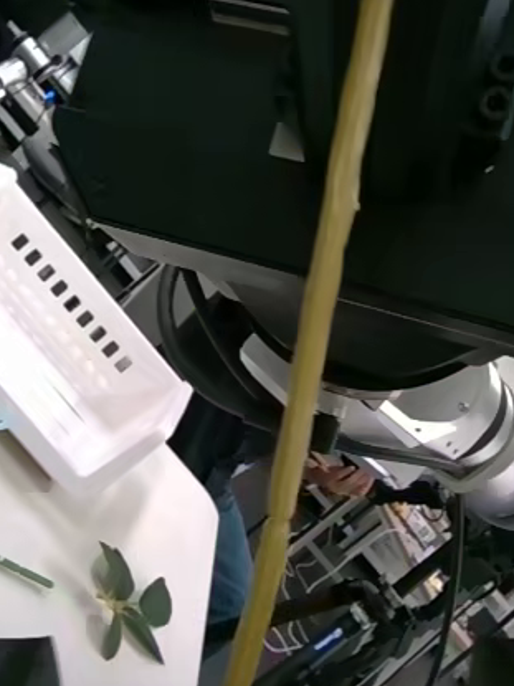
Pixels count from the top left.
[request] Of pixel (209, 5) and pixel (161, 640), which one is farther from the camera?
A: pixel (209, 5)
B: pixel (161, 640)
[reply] B
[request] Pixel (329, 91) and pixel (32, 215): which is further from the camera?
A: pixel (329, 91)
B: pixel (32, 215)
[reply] B
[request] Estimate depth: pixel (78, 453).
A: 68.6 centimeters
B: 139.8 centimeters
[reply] A
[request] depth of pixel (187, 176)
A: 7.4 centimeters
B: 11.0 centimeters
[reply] B
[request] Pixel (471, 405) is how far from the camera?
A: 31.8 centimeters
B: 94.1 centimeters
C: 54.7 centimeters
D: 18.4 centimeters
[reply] A
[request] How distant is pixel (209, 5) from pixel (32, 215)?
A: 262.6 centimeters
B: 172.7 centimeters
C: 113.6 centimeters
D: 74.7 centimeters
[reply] D
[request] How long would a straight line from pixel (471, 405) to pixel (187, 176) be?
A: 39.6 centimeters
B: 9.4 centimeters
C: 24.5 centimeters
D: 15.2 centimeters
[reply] C
